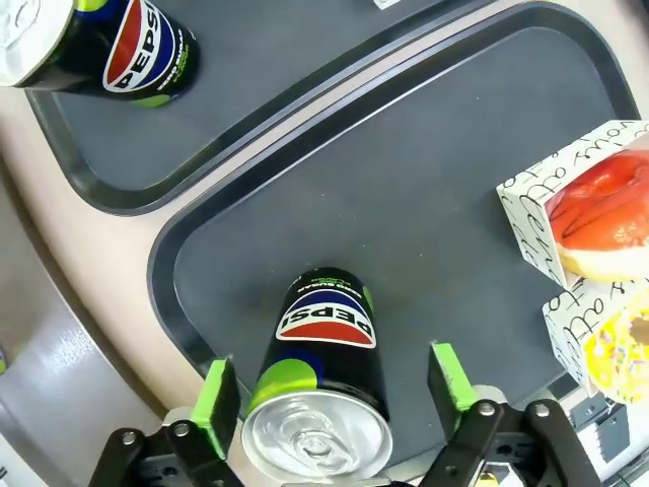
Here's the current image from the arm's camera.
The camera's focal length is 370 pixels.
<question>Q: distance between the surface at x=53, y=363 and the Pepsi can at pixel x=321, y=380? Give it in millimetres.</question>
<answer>It's about 285 millimeters.</answer>
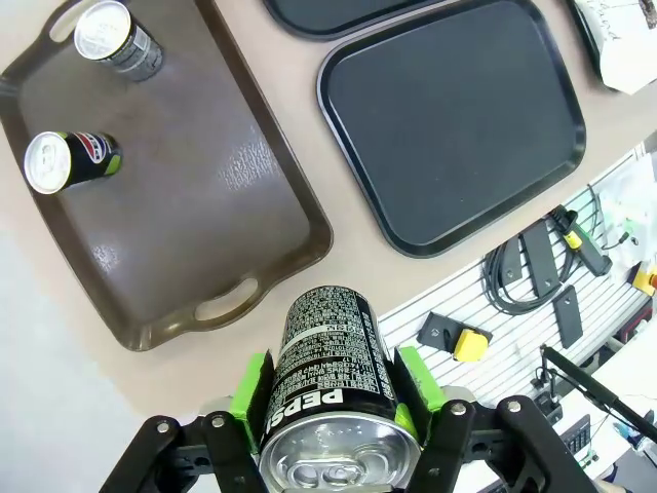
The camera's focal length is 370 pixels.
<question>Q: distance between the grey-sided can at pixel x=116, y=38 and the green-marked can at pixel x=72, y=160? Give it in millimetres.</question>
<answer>It's about 104 millimeters.</answer>
